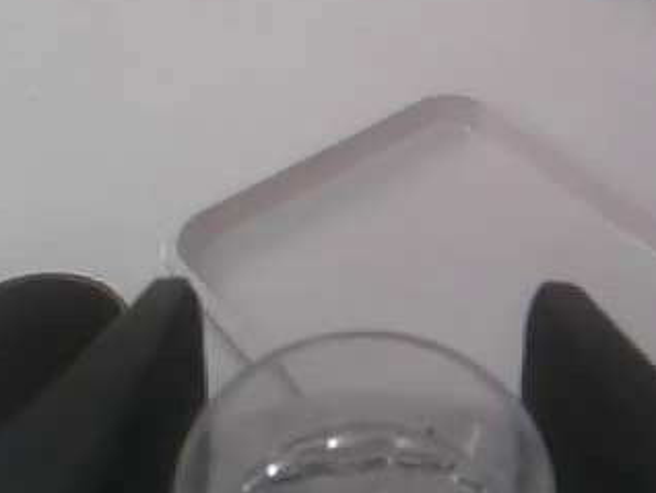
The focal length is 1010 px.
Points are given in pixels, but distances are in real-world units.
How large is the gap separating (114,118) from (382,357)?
36.7 centimetres

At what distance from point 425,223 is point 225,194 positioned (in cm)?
8.2

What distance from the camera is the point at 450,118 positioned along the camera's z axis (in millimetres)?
436

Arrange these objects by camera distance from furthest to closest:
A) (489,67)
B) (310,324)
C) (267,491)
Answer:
1. (489,67)
2. (310,324)
3. (267,491)

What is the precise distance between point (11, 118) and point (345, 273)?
17.9 centimetres

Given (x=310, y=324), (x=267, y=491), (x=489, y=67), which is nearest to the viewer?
(x=267, y=491)

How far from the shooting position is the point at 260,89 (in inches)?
18.00

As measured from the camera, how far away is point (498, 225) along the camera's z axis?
38.8cm

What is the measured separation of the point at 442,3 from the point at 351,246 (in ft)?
0.571

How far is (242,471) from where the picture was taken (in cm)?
8.2

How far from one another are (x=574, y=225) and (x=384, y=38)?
14.7 centimetres

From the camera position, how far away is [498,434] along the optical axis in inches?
3.42

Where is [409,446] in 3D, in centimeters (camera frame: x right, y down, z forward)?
(0.7, 1.6, 8.6)

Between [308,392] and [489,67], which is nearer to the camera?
[308,392]

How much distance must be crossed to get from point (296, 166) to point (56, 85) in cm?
13.0

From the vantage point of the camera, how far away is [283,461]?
8.3 centimetres

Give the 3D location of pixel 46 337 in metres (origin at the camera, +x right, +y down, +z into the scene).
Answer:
(-0.079, 0.025, 0.293)

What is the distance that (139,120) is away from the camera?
446 mm

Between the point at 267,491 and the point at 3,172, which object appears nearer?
the point at 267,491

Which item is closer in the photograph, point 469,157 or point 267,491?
point 267,491

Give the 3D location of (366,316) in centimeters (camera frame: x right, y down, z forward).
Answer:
(0.4, 0.7, 11.0)

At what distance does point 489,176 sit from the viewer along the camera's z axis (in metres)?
0.410

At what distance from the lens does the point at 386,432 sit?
0.091 meters
